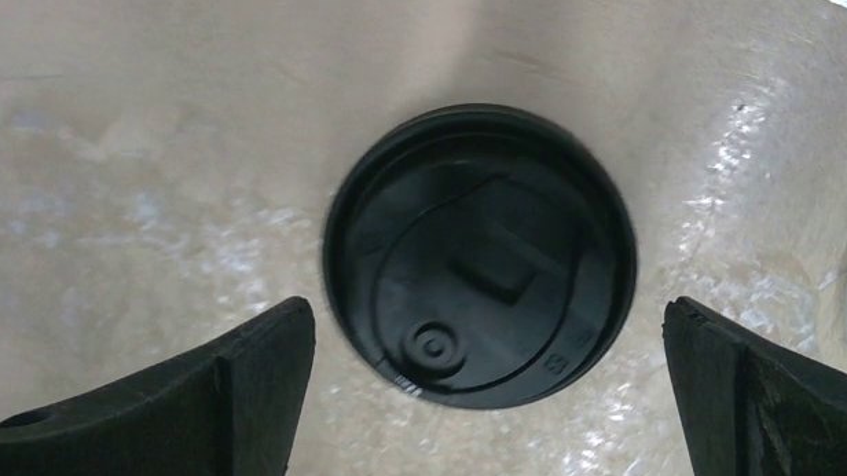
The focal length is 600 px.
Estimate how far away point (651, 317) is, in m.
0.188
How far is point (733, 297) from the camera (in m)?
0.186
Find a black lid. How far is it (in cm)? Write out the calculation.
Position in the image: (477, 242)
Edges: (370, 150), (588, 368)
Span in the image = √((588 − 370)² + (368 − 150)²) = 308 px
Physical span ≈ 9.0 cm
Distance = focal length × physical span ÷ span in the image = 600 × 9.0 ÷ 308 = 17.5 cm
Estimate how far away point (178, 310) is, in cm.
18.9
